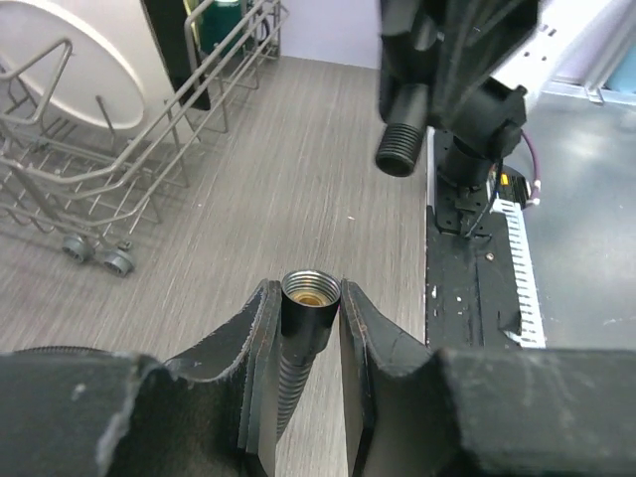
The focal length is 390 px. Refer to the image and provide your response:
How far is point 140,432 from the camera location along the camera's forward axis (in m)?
0.035

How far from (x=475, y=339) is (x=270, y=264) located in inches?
9.36

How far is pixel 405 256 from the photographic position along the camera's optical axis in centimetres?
46.9

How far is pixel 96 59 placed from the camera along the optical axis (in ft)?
1.221

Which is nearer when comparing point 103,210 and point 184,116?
point 184,116

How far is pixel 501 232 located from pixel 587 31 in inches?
9.20

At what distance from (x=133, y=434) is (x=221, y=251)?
0.435m

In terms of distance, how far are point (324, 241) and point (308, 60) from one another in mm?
410

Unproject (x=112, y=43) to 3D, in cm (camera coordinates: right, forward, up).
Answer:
(-18.9, 35.3, 18.0)

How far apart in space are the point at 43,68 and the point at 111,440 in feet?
1.644

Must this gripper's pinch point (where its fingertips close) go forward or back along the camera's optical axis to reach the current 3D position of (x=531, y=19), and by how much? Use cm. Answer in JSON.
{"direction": "forward", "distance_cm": 4.1}

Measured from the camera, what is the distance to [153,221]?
1.559 ft

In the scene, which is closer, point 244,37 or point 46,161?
point 244,37

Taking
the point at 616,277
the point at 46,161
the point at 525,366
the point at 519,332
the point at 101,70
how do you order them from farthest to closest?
the point at 46,161 → the point at 616,277 → the point at 519,332 → the point at 101,70 → the point at 525,366

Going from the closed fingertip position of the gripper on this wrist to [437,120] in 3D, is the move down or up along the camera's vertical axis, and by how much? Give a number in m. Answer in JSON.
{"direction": "up", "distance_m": 0.074}

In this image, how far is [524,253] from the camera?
0.479 metres

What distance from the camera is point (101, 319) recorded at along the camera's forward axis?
40.0 cm

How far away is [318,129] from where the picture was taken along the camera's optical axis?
1.962 feet

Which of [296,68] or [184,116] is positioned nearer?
[184,116]

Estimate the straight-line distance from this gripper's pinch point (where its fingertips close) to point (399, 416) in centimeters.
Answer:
9.8

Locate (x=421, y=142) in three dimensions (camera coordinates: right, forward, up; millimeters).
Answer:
(46, 175, 44)

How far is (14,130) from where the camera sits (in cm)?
53.4

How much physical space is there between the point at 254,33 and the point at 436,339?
0.523m

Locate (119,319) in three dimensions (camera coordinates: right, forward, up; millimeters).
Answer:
(-206, 401, -82)

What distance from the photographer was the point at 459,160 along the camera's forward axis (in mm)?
493

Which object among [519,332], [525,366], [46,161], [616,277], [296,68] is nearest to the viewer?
[525,366]

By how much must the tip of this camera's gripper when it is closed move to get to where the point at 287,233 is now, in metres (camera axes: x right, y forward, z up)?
(-0.035, 0.330, 0.027)
